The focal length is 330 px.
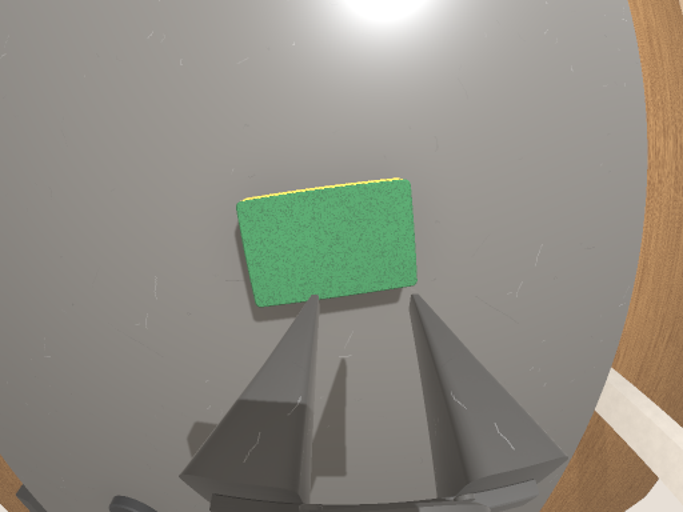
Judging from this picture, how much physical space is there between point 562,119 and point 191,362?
1.230 feet

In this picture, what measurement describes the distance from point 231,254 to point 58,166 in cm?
17.5

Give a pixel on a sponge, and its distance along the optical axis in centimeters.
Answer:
[328,242], 20.5 centimeters

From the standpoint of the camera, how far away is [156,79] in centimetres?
18.8

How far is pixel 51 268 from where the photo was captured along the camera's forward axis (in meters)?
0.217

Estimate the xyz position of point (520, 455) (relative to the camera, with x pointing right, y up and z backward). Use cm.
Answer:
(4.6, -5.1, -6.5)

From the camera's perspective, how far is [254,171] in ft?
0.700

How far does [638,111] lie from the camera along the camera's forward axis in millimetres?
217

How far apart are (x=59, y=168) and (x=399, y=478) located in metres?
0.455

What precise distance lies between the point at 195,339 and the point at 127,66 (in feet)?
0.732

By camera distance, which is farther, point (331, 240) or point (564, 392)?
point (564, 392)

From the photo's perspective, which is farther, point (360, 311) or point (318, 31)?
point (360, 311)

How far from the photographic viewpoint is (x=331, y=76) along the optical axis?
20.0 cm

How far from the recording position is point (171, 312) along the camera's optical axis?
236mm

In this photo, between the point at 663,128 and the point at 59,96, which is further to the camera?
the point at 663,128

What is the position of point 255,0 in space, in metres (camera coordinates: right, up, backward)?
(-0.061, 0.181, -0.179)

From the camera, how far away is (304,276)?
0.210 meters

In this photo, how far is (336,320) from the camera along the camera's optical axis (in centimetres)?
24.8
